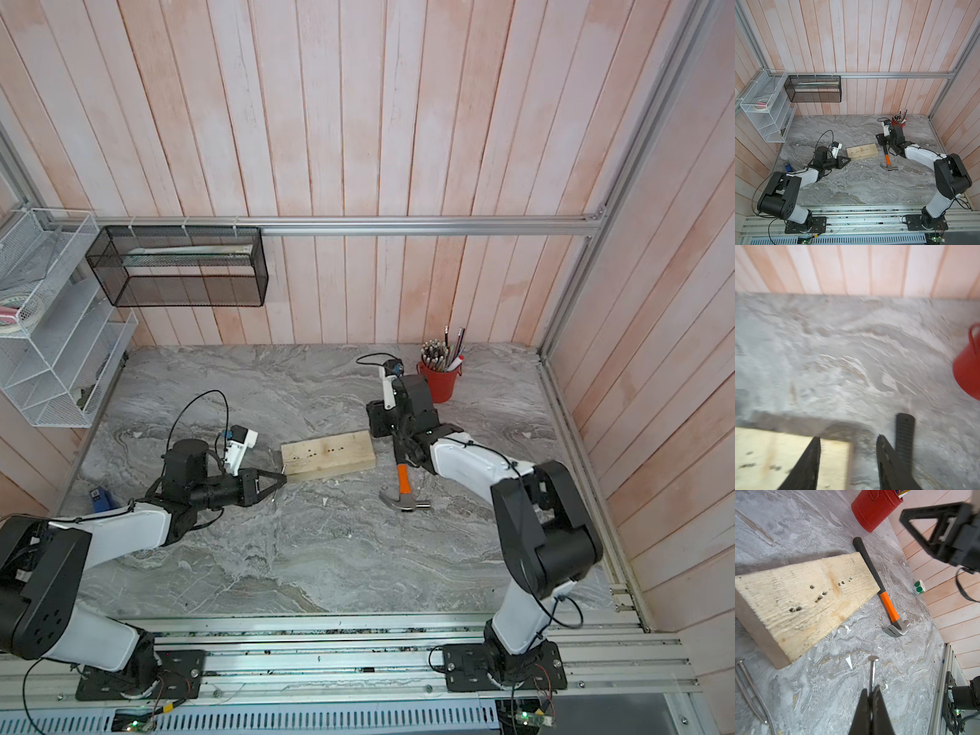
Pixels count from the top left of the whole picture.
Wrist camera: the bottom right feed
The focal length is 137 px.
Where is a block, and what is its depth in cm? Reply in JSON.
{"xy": [780, 591], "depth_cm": 12.7}
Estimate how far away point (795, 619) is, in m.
0.129
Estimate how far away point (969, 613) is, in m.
0.630
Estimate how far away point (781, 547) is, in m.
0.187
